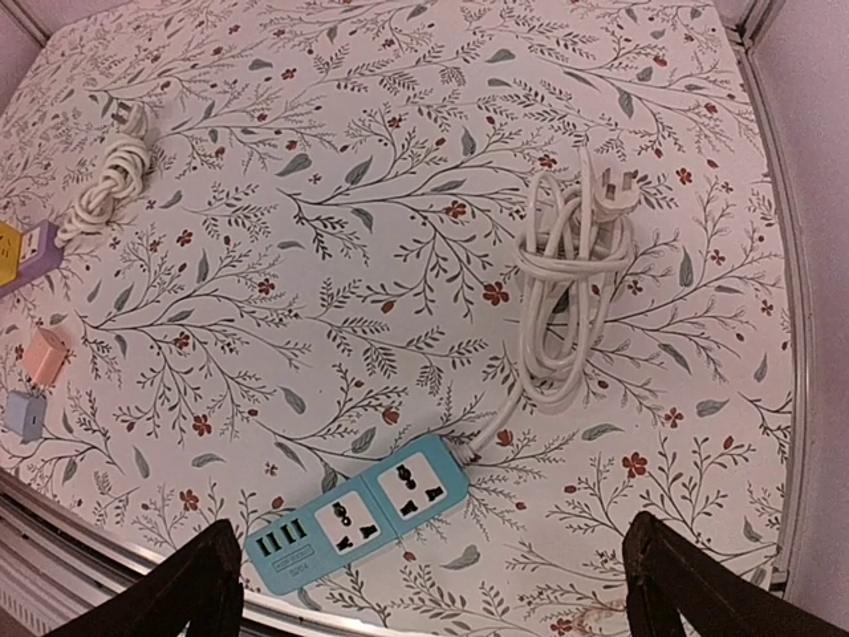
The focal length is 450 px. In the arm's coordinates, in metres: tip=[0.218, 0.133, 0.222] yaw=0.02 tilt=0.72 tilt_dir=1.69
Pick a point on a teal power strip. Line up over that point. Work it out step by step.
Teal power strip: pixel (414, 485)
Spot straight below the gripper: (455, 481)
Error right in the picture ≈ -0.025 m
Error up in the picture ≈ -0.001 m
Picture right, in the arm's axes = (cos(yaw), sin(yaw)) = (cos(0.02), sin(0.02)) = (1.000, 0.020)
Picture up, in the arm's axes = (-sin(yaw), cos(yaw)) = (-0.020, 1.000)
Move = error right × picture right + error up × picture up = -0.025 × (1.000, 0.020) + (-0.001) × (-0.020, 1.000) = (-0.025, -0.002) m
New position = tip + move = (0.218, 0.133) + (-0.025, -0.002) = (0.193, 0.131) m
Distance to move = √((-0.025)² + (-0.002)²) = 0.025 m
Lined up before moving (within 0.02 m)? 0.025 ≥ 0.02, so no
